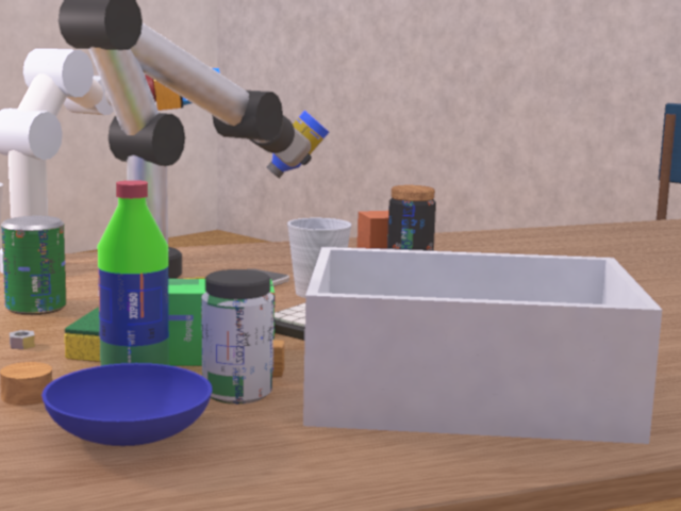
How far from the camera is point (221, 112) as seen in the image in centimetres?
144.7

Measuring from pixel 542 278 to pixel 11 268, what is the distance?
61.9 centimetres

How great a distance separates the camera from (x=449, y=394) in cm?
90.3

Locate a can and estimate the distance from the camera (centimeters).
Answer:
(34,265), 121.6 centimeters

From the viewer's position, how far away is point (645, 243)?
5.775 feet

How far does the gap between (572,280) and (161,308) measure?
420 millimetres

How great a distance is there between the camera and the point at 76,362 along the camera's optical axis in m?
1.067

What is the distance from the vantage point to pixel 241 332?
3.093 ft

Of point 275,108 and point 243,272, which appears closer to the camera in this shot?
point 243,272

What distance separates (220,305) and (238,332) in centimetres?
3.0

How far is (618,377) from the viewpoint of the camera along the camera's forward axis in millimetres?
892

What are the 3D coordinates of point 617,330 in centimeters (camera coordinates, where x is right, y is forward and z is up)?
(23.4, 88.3, -6.3)

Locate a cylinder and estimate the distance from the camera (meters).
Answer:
[25,382], 0.938 meters

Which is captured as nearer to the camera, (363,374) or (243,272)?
(363,374)

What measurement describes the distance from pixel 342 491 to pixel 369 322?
16.2 cm

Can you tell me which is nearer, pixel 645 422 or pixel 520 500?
pixel 520 500

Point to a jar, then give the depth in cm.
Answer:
(237,335), 94.3 cm

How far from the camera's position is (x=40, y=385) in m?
0.947

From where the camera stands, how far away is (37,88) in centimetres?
140.4

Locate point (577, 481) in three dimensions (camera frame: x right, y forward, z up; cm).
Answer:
(18.7, 82.3, -17.9)
